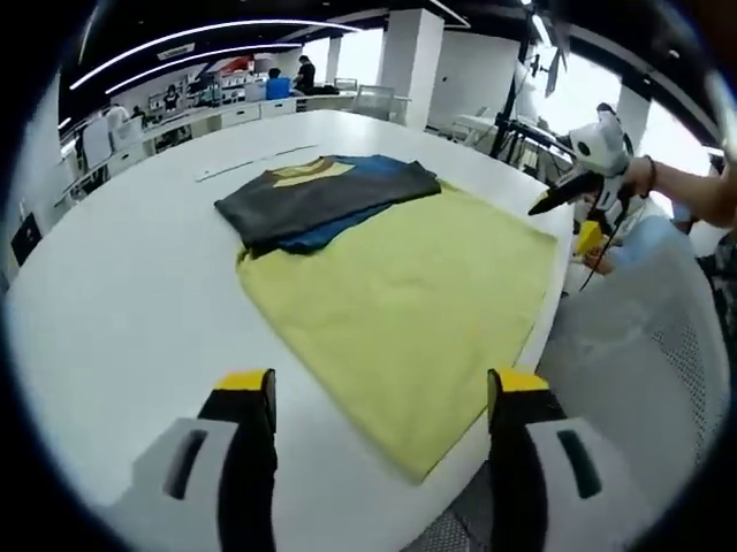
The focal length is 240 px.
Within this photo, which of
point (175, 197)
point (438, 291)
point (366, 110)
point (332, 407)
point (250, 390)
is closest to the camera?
point (250, 390)

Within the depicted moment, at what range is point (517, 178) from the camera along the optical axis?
1.740ft

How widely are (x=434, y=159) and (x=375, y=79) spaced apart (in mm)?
4896

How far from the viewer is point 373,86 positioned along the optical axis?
7.681 feet

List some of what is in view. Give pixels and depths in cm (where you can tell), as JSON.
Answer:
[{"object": "white bench", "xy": [115, 299]}, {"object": "folded dark shirt", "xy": [317, 196], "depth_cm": 31.2}, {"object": "yellow cloth", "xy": [403, 305], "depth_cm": 20.1}]

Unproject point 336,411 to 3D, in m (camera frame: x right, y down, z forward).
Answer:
(-0.027, 0.089, 0.136)

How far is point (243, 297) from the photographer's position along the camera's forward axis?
19.0 cm

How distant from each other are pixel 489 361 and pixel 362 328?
105mm

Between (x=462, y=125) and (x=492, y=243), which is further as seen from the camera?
(x=462, y=125)

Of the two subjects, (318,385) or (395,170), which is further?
(395,170)

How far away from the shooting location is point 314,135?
59.1 centimetres

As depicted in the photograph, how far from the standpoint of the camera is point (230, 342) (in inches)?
6.24

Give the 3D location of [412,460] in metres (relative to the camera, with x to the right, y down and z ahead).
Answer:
(0.020, 0.115, 0.114)

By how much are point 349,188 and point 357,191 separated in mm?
16

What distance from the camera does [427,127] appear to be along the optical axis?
4346mm

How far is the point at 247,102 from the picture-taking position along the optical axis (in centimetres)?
186.2

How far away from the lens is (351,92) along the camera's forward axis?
2.599 m

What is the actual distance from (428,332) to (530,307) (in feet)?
0.398
